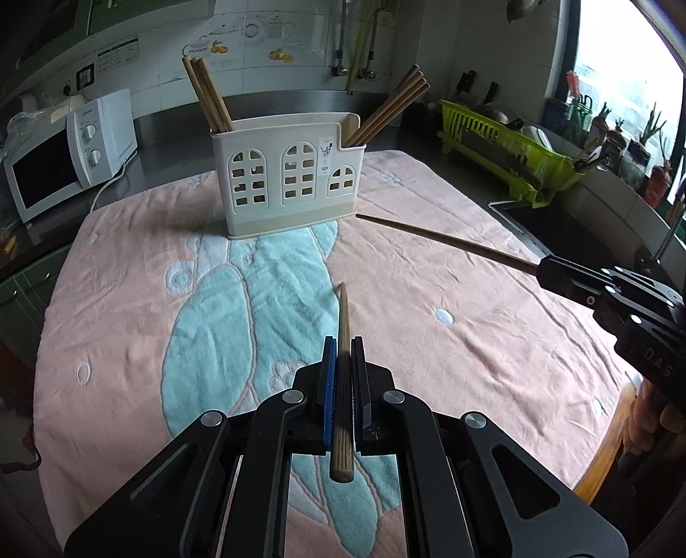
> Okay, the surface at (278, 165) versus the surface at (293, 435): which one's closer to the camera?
For the surface at (278, 165) versus the surface at (293, 435), closer to the camera is the surface at (293, 435).
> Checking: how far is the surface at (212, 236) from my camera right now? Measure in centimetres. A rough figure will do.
Measured from the camera, the surface at (212, 236) is 32 cm away.
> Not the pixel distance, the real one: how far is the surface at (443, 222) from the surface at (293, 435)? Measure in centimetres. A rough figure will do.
The surface at (443, 222) and the surface at (293, 435) sit about 41 cm from each other.
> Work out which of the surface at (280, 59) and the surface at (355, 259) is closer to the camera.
Weighing the surface at (280, 59) against the surface at (355, 259) for camera distance, the nearer is the surface at (355, 259).
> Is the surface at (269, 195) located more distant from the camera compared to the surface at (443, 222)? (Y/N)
N.
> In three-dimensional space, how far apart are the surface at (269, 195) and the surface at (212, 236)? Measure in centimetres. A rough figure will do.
The direct distance between the surface at (269, 195) and the surface at (212, 236) works out to 10 cm.
